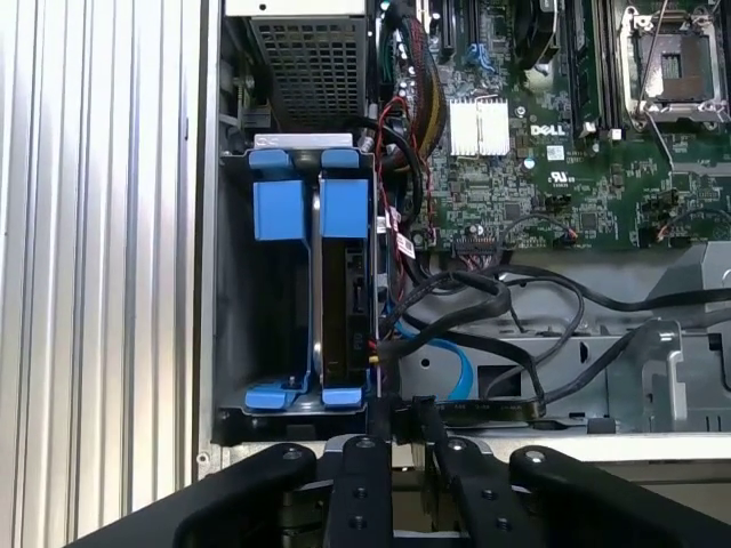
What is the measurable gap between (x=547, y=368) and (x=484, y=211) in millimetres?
134

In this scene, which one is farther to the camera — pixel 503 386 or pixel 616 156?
pixel 616 156

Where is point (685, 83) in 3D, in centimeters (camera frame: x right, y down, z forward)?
(25.0, -15.3, 34.8)

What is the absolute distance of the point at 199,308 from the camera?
0.184 m

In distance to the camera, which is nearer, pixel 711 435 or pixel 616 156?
pixel 711 435

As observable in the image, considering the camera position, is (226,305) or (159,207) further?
(159,207)

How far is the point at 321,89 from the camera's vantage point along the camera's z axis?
10.24 inches

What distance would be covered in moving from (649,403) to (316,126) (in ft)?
0.828

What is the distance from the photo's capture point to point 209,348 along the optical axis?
0.182 meters

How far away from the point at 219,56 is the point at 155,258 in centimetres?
19.8

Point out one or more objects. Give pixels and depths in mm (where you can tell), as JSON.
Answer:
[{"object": "disk", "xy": [342, 297], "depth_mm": 201}, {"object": "blue flat cable", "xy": [466, 372]}]

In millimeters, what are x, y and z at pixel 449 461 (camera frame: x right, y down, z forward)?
(19, 41, 102)

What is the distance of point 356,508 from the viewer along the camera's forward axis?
81 millimetres

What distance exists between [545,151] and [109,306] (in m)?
0.356

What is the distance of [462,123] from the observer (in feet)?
1.109

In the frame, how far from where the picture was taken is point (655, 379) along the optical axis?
20.5cm

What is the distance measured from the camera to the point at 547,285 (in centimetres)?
34.8

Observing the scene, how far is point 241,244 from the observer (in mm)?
236
